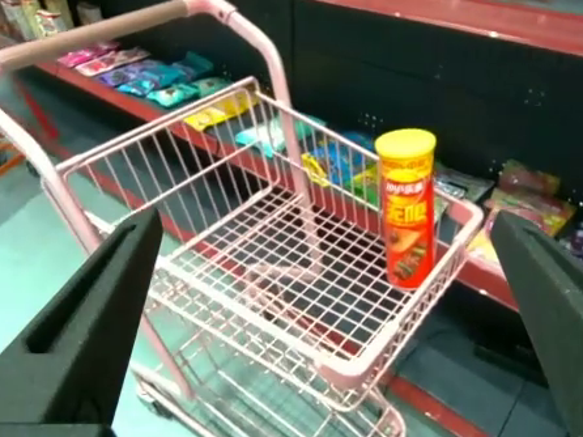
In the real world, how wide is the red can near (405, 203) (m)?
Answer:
0.06 m
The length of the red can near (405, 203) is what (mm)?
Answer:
215 mm
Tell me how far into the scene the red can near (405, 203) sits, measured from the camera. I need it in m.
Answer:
0.51 m
